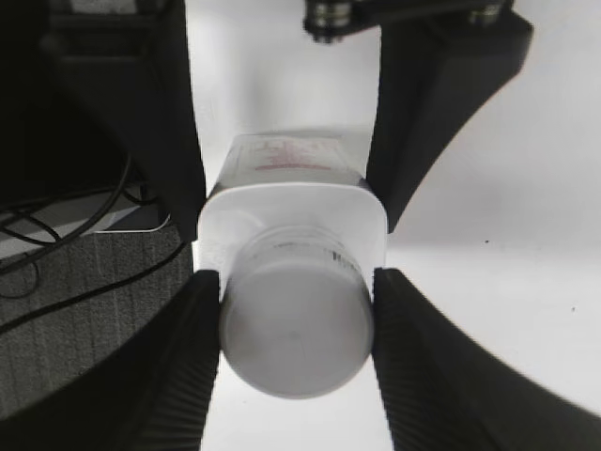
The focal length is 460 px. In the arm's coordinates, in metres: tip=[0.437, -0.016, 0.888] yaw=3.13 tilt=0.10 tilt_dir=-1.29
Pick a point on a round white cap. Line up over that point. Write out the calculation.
Round white cap: pixel (296, 333)
Where the gripper would land: (298, 305)
Gap right in the picture ≈ 0.000 m
Gap up in the picture ≈ -0.002 m
Picture right, in the arm's axes = (cos(yaw), sin(yaw)) = (cos(3.13), sin(3.13)) = (-1.000, 0.012)
Picture up, in the arm's axes = (-sin(yaw), cos(yaw)) = (-0.012, -1.000)
Move = gap right · picture right + gap up · picture up = 0.000 · (-1.000, 0.012) + (-0.002) · (-0.012, -1.000) = (0.000, 0.002) m
Goal = tip + move = (0.437, -0.016) + (0.000, 0.002) = (0.437, -0.014) m
Length of the move = √(0.000² + 0.002²) = 0.002 m
Lined up to begin with (within 0.02 m)? 0.002 < 0.02, so yes
